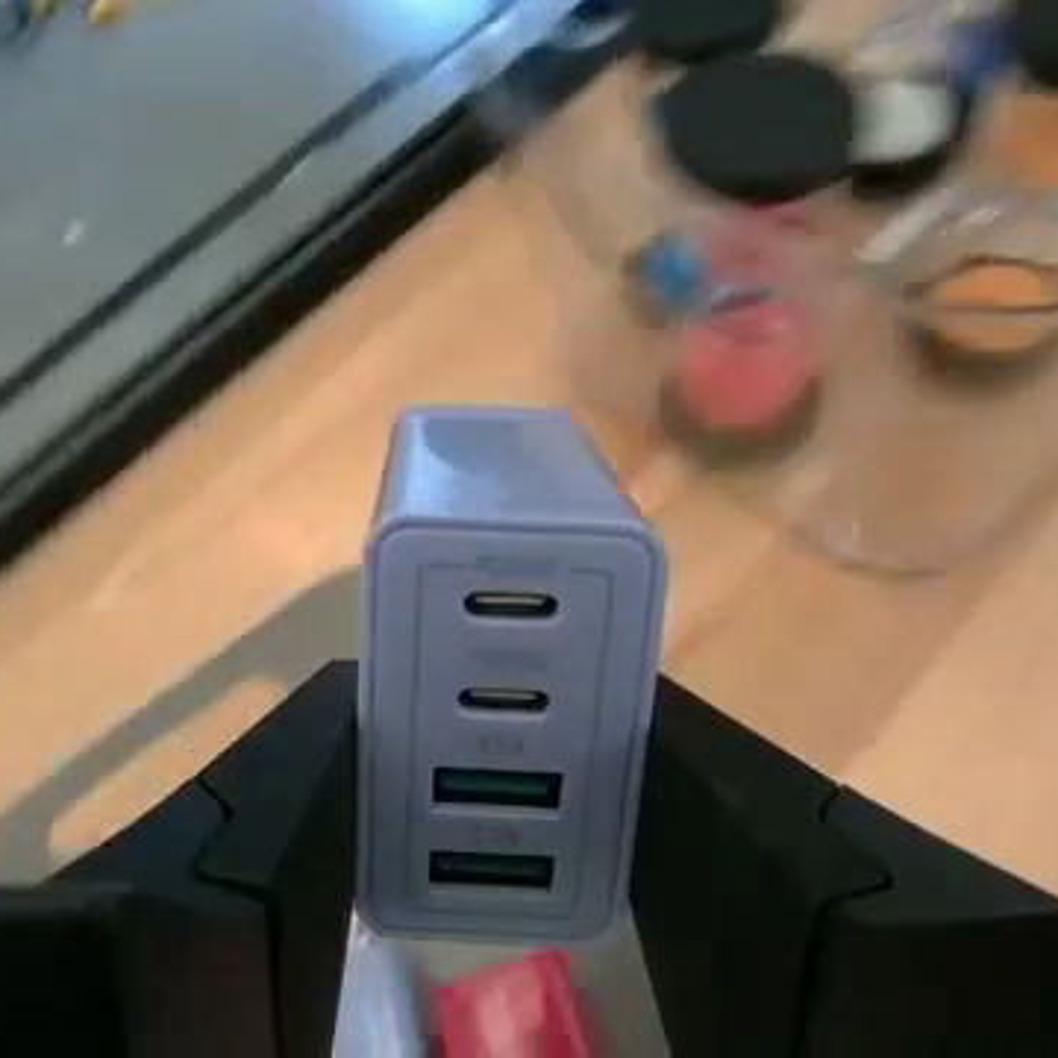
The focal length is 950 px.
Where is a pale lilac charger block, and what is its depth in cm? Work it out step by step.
Location: (506, 662)
Edge pixels: (359, 666), (655, 686)
Apparent size = sqrt((655 - 359)^2 + (686 - 666)^2) = 297 px
True size ≈ 2.7 cm
Distance from the camera = focal length * true size / apparent size = 950 * 2.7 / 297 = 8.6 cm
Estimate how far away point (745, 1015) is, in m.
0.07
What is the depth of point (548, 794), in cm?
9.1
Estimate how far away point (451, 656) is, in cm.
8.8
